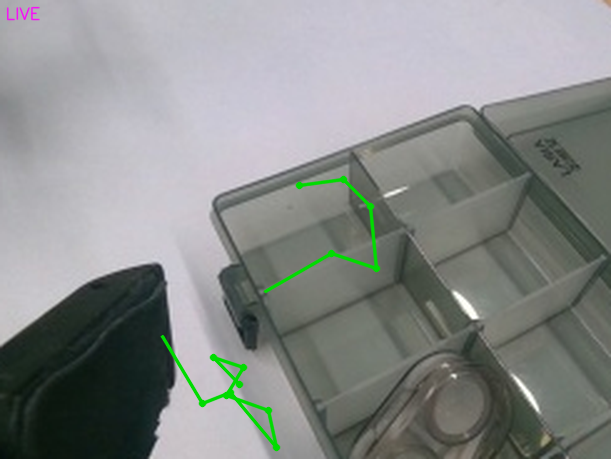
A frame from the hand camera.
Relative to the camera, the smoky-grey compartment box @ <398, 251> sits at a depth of 22.0 cm.
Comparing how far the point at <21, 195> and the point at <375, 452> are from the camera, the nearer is the point at <375, 452>.
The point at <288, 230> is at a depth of 26.2 cm.
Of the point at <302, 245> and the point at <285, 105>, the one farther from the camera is the point at <285, 105>.
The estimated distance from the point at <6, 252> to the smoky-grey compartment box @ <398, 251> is 18.1 cm.
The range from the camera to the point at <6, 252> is 26.8 cm.
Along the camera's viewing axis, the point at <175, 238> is 26.8 cm out.
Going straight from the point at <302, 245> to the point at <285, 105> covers 9.9 cm.
